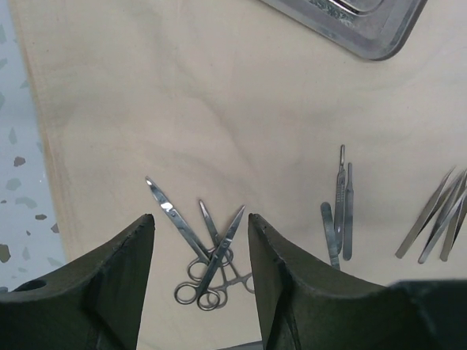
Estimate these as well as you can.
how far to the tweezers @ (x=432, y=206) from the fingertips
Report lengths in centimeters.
36.3
